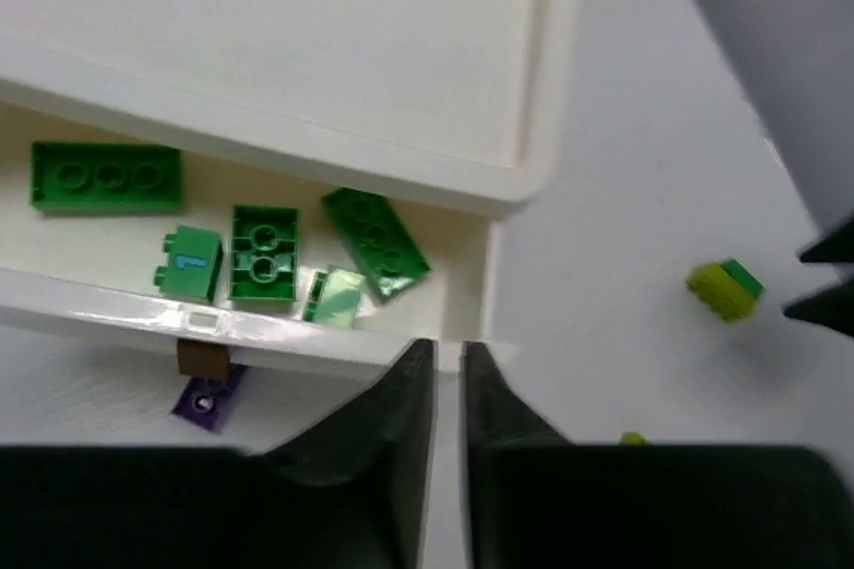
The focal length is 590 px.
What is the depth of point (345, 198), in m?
0.314
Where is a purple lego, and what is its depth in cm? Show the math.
Location: (204, 406)
Edges: (190, 381), (231, 401)
Apparent size = √((231 − 190)² + (401 − 381)²) = 46 px
True size ≈ 3.1 cm
Distance = focal length × true size ÷ apparent size = 590 × 3.1 ÷ 46 = 39.8 cm
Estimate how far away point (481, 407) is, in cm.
9.8
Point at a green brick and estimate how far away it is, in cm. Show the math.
Location: (195, 251)
Edges: (167, 258), (220, 270)
Apparent size = √((220 − 167)² + (270 − 258)²) = 54 px
True size ≈ 2.3 cm
Distance = focal length × true size ÷ apparent size = 590 × 2.3 ÷ 54 = 25.1 cm
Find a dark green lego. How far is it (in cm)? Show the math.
Location: (78, 176)
Edges: (107, 144), (107, 212)
Apparent size = 212 − 144 = 68 px
True size ≈ 3.3 cm
Distance = focal length × true size ÷ apparent size = 590 × 3.3 ÷ 68 = 28.6 cm
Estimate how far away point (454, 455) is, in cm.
47.8
